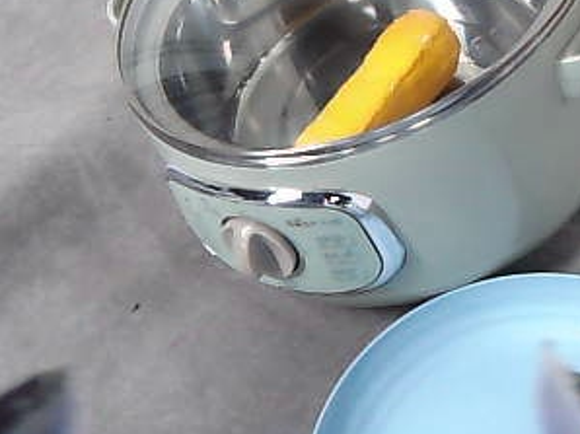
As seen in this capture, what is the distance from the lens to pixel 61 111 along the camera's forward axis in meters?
0.675

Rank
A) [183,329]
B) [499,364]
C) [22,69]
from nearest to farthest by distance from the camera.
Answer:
[499,364] < [183,329] < [22,69]

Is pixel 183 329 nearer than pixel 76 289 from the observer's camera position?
Yes

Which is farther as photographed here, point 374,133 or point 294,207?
point 294,207

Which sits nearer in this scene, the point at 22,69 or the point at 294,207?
the point at 294,207

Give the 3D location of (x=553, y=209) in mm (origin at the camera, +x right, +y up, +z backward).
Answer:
(124, 4, -410)

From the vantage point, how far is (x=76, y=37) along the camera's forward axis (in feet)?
2.388

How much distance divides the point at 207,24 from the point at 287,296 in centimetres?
15.7

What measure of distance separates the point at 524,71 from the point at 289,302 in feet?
0.653

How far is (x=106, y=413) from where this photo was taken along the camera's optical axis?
1.603 ft

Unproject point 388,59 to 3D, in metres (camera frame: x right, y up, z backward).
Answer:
(0.050, 0.081, -0.446)

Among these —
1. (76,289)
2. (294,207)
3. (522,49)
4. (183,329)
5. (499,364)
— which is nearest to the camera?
(522,49)

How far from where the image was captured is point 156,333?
51.0cm

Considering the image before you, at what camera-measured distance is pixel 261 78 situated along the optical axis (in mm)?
503

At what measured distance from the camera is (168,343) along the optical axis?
0.503 m

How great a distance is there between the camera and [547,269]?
0.439 metres

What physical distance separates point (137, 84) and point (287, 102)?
103mm

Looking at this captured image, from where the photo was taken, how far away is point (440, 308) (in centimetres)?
42.1

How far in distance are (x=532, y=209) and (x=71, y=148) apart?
1.204 feet

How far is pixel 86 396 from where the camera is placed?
50.1cm

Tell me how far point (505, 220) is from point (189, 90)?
0.177m

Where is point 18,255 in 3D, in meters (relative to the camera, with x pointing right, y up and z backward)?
(-0.182, -0.026, -0.593)

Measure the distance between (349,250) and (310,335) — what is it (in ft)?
0.323
